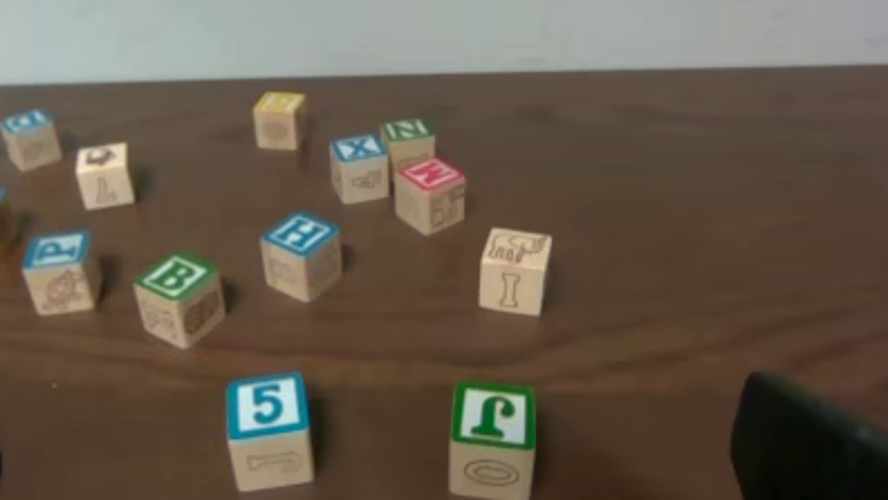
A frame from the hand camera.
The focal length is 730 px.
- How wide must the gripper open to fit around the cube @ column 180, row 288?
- Roughly 4.4 cm
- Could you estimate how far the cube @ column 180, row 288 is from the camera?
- Roughly 34.1 cm
